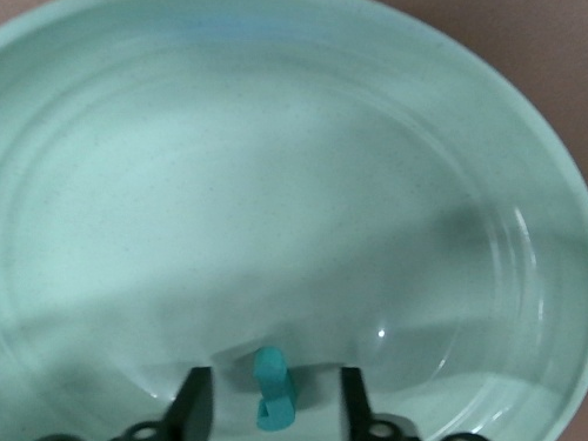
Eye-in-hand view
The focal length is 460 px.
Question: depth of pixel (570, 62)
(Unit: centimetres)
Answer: 11.4

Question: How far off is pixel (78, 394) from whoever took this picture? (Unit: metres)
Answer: 0.158

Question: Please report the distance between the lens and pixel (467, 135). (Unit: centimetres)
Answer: 10.7

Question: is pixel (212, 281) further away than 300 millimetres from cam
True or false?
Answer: False

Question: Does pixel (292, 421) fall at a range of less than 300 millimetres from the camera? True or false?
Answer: True

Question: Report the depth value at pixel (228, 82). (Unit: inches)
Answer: 4.4

